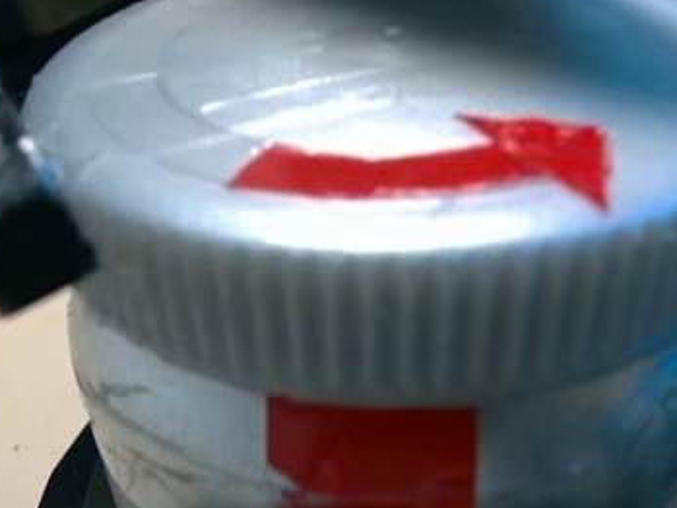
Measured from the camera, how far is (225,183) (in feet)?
0.186

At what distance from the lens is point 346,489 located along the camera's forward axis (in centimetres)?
6.1

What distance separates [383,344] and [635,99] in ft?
0.101

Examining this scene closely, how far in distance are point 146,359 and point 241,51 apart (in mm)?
31

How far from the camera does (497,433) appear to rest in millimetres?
61

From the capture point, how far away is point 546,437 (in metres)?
0.062

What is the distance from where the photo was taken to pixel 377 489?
61mm

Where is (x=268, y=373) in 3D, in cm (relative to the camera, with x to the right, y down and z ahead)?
(-0.5, 0.9, 5.7)

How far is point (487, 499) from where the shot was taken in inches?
2.44

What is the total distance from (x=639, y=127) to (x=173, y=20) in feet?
0.154

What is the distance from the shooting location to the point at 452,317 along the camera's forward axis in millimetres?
54

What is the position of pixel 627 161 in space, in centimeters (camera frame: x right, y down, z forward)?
(2.1, -0.7, 5.8)

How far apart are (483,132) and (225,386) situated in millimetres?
29

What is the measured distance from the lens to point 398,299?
53 millimetres

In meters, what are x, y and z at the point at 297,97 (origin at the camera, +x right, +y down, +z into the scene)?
(-0.004, -0.013, 0.066)

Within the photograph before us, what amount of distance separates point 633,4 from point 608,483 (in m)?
0.047

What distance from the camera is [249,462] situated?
0.206 feet
